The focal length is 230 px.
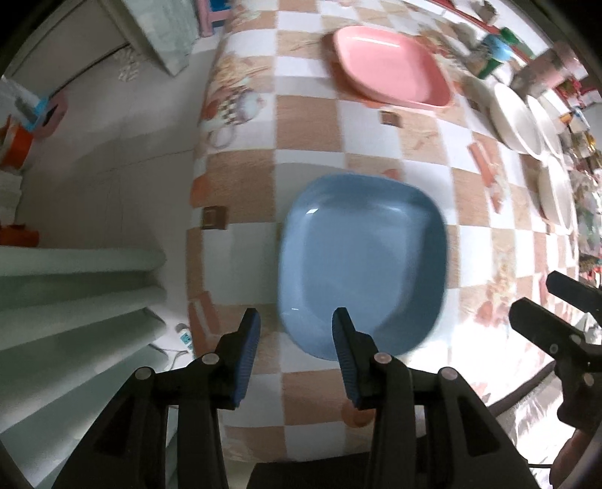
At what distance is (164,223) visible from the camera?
27.84 inches

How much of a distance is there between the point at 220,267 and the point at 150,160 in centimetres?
81.9

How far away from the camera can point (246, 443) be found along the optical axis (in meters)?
0.18

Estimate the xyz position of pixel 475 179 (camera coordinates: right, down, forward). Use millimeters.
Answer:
(207, -89, 196)

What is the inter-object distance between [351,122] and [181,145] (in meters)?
0.76

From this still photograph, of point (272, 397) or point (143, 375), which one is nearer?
point (143, 375)

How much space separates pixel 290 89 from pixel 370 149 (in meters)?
0.10

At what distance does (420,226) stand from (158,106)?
1070 millimetres

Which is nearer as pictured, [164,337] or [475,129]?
[475,129]

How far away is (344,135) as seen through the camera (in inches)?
7.46

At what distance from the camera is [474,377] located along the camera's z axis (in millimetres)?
193

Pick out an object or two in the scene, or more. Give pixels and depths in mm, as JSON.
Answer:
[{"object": "blue plate", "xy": [361, 263], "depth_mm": 181}, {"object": "pink plate", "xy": [391, 72], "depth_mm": 193}]

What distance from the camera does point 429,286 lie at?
6.86 inches

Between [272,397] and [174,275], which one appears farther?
[174,275]

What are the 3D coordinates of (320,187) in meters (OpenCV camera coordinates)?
(0.018, -0.049, 0.159)

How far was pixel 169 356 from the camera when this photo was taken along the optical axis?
703 mm

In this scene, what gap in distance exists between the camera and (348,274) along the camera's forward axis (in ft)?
0.59

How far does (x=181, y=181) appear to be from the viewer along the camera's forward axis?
0.71 metres
